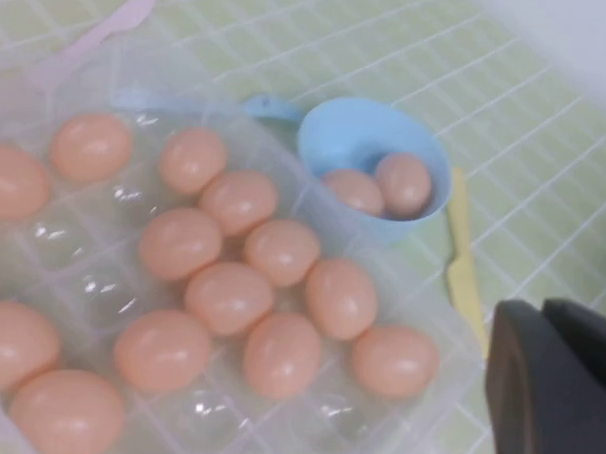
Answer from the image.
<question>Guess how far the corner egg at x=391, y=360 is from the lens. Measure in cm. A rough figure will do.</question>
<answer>Maybe 38 cm.</answer>
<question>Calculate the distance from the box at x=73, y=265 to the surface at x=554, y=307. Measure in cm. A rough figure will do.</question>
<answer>approx 33 cm</answer>
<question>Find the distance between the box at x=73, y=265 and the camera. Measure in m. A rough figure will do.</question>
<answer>Close to 0.39 m.</answer>
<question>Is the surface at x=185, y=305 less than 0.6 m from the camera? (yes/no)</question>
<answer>Yes</answer>
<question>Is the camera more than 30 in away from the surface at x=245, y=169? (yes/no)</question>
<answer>No</answer>
